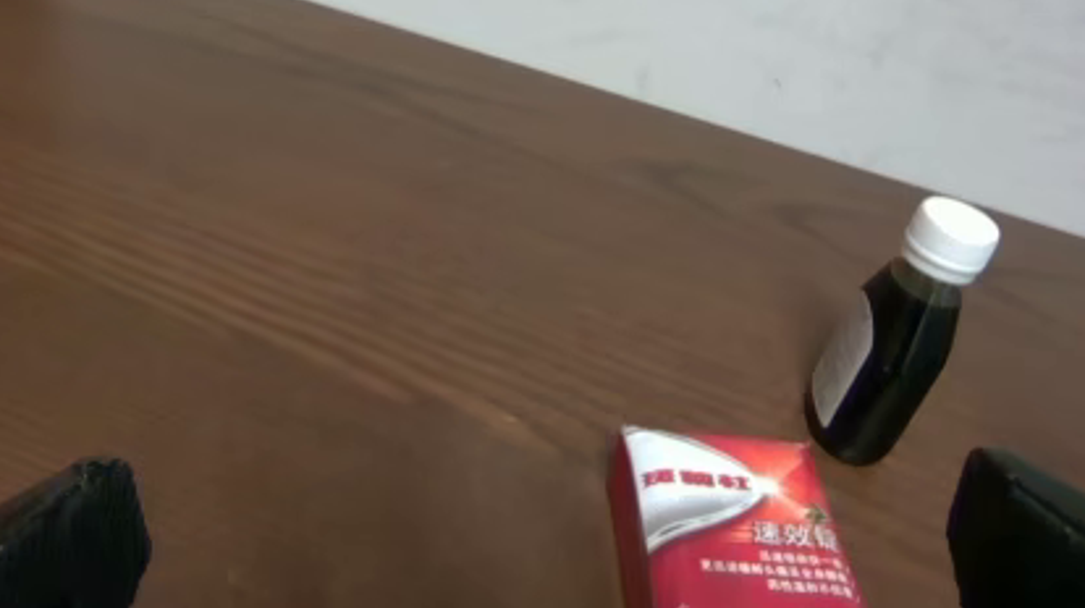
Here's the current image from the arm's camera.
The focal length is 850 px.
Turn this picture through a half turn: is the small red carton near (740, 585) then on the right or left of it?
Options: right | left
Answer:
left
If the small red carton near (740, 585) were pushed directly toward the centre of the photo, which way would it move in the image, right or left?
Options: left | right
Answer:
left
